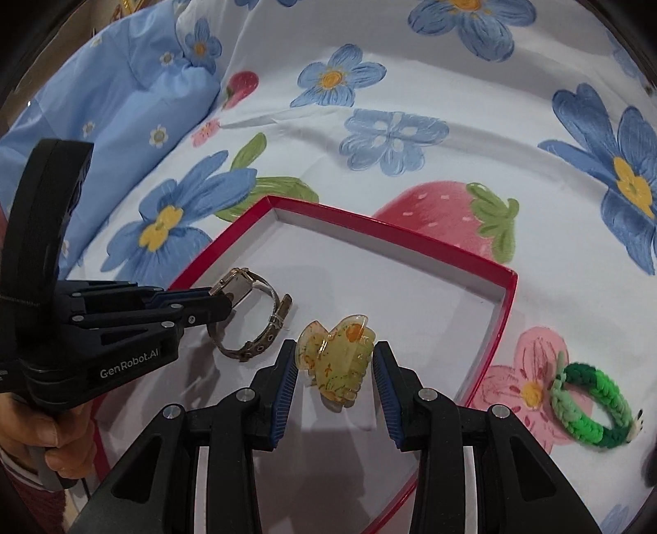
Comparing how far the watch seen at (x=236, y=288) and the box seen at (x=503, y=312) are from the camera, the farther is the watch.
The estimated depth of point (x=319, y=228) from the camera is 19.8 cm.
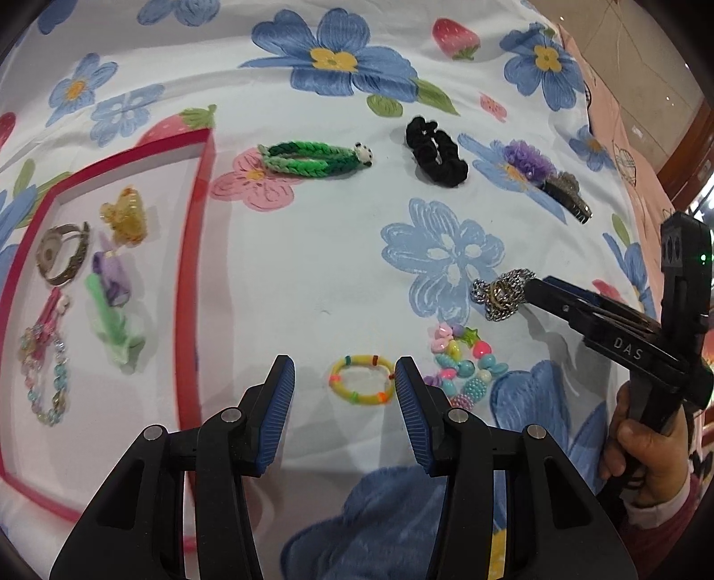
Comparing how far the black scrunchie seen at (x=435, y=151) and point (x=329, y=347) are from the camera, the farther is the black scrunchie seen at (x=435, y=151).
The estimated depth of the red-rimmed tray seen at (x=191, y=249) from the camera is 14.0 cm.
